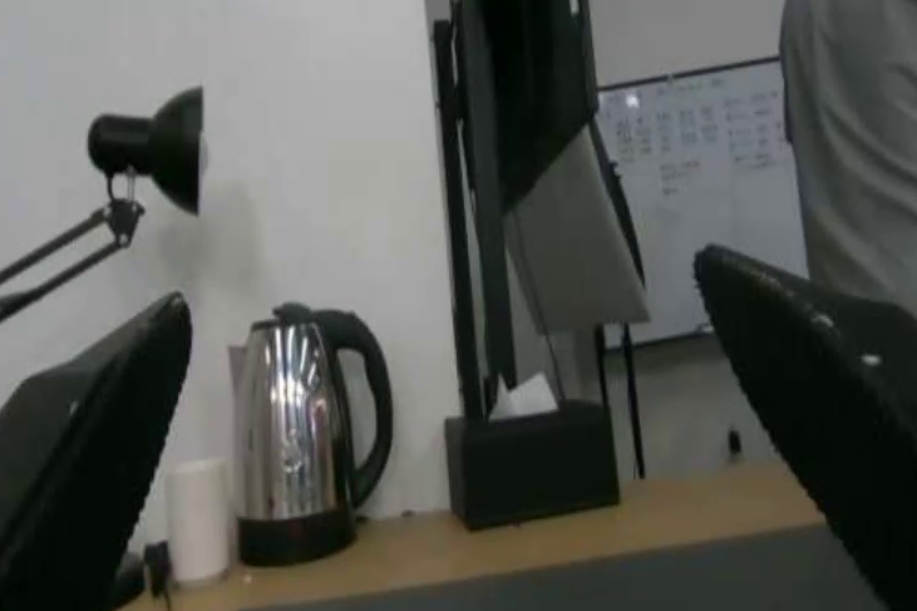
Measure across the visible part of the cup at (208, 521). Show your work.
True size ≈ 7.1 cm
Edges: (169, 523), (231, 520)
Size in pixels = √((231 - 169)² + (523 - 520)²) = 62 px
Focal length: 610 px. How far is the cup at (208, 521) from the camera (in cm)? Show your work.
Distance = focal length × true size / size in pixels = 610 × 7.1 / 62 = 69.9 cm
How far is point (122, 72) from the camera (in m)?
0.942
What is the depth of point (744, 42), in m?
2.852
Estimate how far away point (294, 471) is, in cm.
73.6
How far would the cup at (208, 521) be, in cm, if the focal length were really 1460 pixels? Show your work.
Distance = focal length × true size / size in pixels = 1460 × 7.1 / 62 = 167.2 cm
